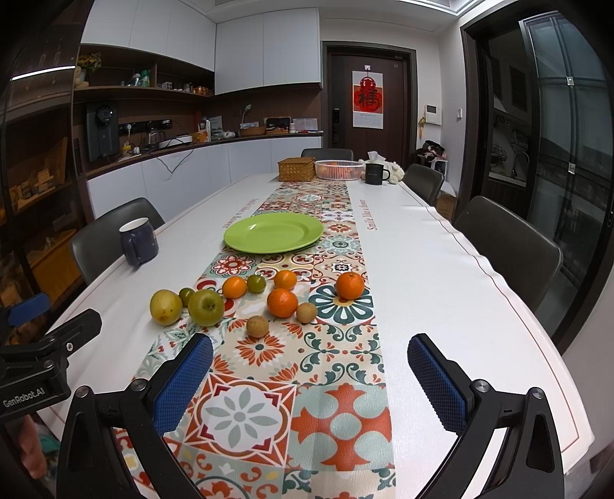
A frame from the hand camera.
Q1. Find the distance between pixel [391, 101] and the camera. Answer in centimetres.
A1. 196.5cm

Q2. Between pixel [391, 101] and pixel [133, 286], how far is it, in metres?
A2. 2.661m

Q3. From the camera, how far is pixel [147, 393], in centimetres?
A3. 5.7cm

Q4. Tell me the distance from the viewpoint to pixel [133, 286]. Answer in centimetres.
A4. 35.7cm

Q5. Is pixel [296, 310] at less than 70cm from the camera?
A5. yes

